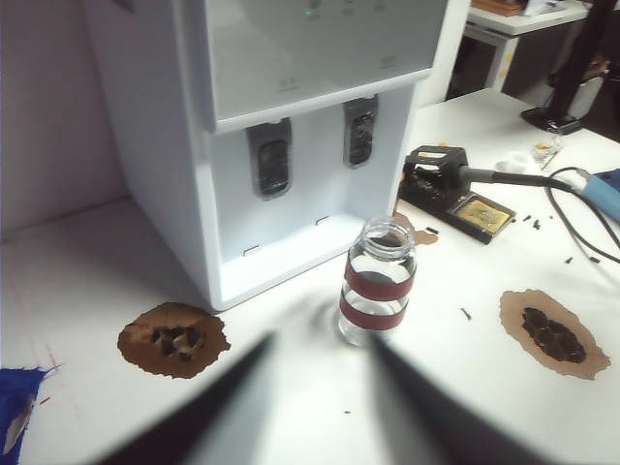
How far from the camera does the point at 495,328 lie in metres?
0.469

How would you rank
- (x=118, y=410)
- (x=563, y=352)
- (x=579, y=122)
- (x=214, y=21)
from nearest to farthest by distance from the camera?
(x=214, y=21)
(x=118, y=410)
(x=563, y=352)
(x=579, y=122)

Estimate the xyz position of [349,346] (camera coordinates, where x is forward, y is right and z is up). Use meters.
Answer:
(0.436, 0.031, -0.112)

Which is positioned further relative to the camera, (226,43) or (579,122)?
(579,122)

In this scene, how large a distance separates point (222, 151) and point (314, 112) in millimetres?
100

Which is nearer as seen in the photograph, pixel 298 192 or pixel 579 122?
pixel 298 192

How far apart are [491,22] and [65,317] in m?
1.491

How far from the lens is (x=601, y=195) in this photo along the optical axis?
65.4 cm

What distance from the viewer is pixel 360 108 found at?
41.5 centimetres

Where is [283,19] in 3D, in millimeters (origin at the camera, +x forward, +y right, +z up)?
(307, -24, 149)

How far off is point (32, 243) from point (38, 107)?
6.21 inches

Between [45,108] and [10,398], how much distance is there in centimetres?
29.5

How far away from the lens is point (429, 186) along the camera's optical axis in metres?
0.633

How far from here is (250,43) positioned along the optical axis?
0.300 m

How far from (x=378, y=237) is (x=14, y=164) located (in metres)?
0.409

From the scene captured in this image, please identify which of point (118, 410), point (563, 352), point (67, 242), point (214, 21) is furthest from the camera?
point (67, 242)

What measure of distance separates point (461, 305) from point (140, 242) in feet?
1.242

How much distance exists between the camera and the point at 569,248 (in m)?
0.581

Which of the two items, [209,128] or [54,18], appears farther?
[54,18]

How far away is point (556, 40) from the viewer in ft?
6.874

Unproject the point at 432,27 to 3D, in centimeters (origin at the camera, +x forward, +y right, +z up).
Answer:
(38.5, 10.0, 18.0)

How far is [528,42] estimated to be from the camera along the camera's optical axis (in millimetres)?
1970

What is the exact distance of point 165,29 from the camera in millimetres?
287
